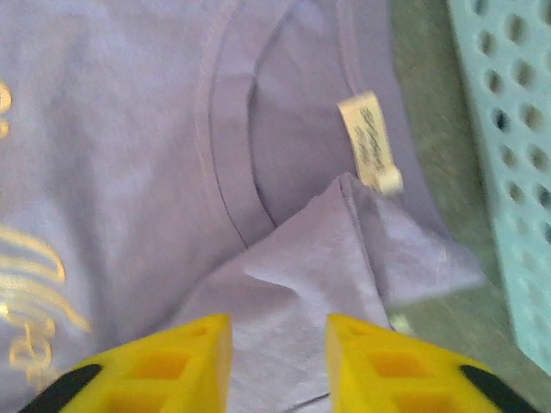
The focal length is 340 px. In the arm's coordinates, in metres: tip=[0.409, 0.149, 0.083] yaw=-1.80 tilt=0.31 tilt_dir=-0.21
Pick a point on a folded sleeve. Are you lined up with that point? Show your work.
Folded sleeve: pixel (318, 259)
Going straight down, the gripper lands at: (280, 274)
Gap right in the picture ≈ 0.016 m
Gap up in the picture ≈ 0.006 m
Picture right, in the arm's axes = (cos(yaw), sin(yaw)) = (cos(-1.80), sin(-1.80)) = (-0.227, -0.974)
Picture up, in the arm's axes = (-sin(yaw), cos(yaw)) = (0.974, -0.227)
Move = gap right × picture right + gap up × picture up = 0.016 × (-0.227, -0.974) + 0.006 × (0.974, -0.227) = (0.002, -0.017) m
Goal = tip + move = (0.409, 0.149) + (0.002, -0.017) = (0.411, 0.132) m
Length of the move = √(0.002² + (-0.017)²) = 0.017 m
Lined up (within 0.02 m)? 0.017 < 0.02, so yes
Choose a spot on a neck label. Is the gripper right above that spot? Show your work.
Neck label: pixel (370, 138)
Going straight down, the gripper lands at: (280, 274)
Gap right in the picture ≈ 0.041 m
Gap up in the picture ≈ 0.055 m
Picture right, in the arm's axes = (cos(yaw), sin(yaw)) = (cos(-1.80), sin(-1.80)) = (-0.227, -0.974)
Picture up, in the arm's axes = (-sin(yaw), cos(yaw)) = (0.974, -0.227)
Move = gap right × picture right + gap up × picture up = 0.041 × (-0.227, -0.974) + 0.055 × (0.974, -0.227) = (0.044, -0.052) m
Goal = tip + move = (0.409, 0.149) + (0.044, -0.052) = (0.453, 0.097) m
Length of the move = √(0.044² + (-0.052)²) = 0.068 m
Lined up (within 0.02 m)? 0.068 ≥ 0.02, so no
